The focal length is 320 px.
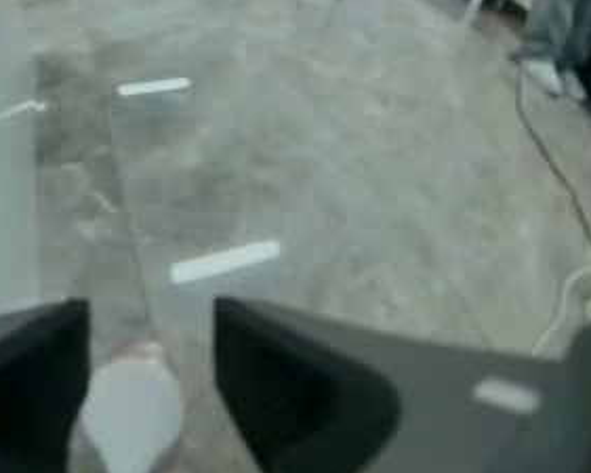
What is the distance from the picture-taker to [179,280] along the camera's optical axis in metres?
0.361

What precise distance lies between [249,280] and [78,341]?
30.8cm

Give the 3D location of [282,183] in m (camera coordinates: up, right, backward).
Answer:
(0.076, -0.017, -0.484)

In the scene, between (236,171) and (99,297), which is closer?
(99,297)

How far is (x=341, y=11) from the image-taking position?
96.6 cm

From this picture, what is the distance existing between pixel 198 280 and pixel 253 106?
1.148ft

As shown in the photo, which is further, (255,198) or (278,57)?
(278,57)

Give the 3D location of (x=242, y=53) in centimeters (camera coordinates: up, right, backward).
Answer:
(41.4, -9.4, -65.4)

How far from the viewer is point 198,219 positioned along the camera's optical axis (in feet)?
1.336

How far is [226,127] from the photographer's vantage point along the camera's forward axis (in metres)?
0.511

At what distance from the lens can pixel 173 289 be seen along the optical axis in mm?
354

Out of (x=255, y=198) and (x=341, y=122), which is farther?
(x=341, y=122)

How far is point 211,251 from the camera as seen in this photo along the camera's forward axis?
0.393 meters

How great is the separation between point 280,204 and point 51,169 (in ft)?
1.126

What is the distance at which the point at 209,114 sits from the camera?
1.688 ft

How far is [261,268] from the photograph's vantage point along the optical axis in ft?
1.332

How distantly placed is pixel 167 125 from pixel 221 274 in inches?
10.68

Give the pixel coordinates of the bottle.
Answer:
(129, 425)
